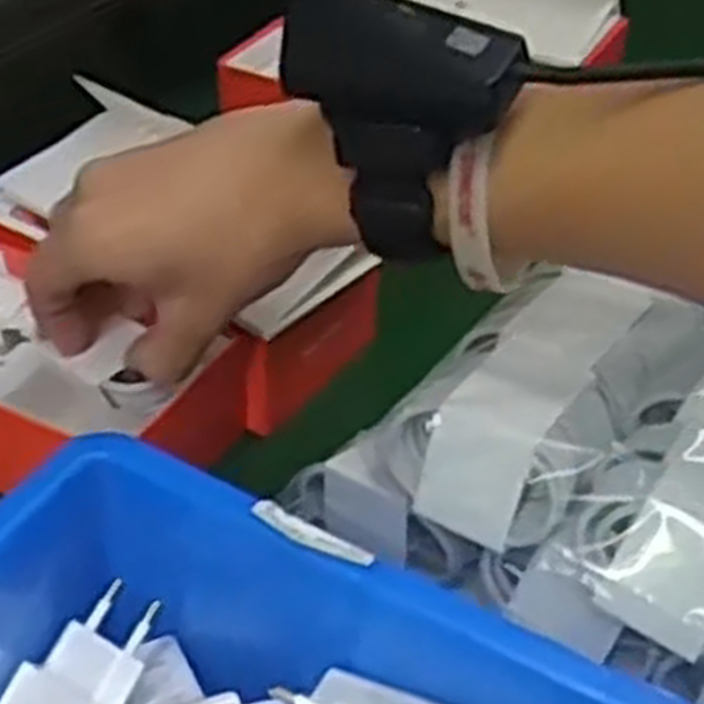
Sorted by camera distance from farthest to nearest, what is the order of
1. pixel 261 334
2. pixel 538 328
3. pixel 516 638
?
pixel 261 334 → pixel 538 328 → pixel 516 638

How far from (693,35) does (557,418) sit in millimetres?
754

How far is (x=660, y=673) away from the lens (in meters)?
0.385

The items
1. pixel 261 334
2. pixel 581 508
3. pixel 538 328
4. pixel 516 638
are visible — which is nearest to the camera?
pixel 516 638

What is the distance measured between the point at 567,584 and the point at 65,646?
0.523 ft

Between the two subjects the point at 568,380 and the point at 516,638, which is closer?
the point at 516,638

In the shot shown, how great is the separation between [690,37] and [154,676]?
2.729 ft

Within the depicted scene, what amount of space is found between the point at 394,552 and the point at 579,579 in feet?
0.247

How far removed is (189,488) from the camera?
38.4 centimetres

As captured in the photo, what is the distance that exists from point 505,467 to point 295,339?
0.552 ft

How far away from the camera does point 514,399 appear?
1.333 ft

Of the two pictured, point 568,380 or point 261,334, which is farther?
point 261,334

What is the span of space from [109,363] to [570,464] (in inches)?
7.47

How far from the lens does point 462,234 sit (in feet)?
1.278

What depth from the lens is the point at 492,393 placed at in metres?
0.409

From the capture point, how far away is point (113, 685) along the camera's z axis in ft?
1.232

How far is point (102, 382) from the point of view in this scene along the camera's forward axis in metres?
0.484

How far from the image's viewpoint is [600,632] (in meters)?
0.389

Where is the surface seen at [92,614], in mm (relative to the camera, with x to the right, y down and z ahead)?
(-84, 85, 396)

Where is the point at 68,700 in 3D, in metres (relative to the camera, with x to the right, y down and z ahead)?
(-0.086, 0.106, 0.373)

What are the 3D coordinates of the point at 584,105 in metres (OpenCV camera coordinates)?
(0.075, -0.080, 0.405)

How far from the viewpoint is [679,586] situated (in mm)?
369

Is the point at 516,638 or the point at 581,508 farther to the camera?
the point at 581,508
